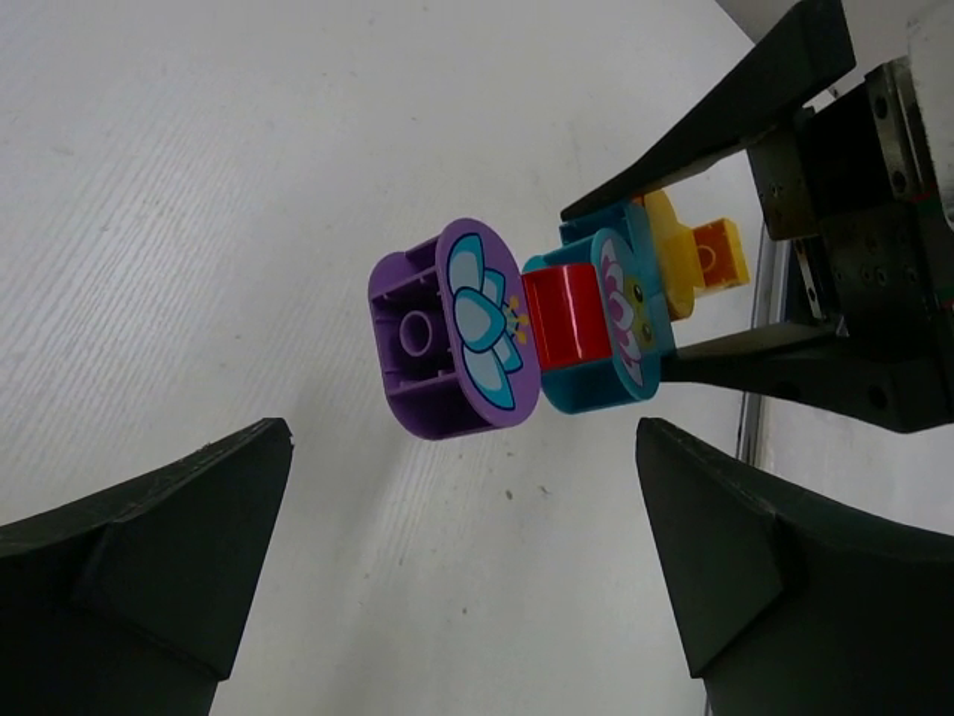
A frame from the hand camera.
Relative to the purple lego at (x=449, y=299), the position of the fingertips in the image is lower.
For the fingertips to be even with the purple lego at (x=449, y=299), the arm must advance 32 mm.
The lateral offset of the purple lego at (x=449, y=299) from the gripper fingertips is 3 mm left.
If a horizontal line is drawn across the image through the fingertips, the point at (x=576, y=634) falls below it.
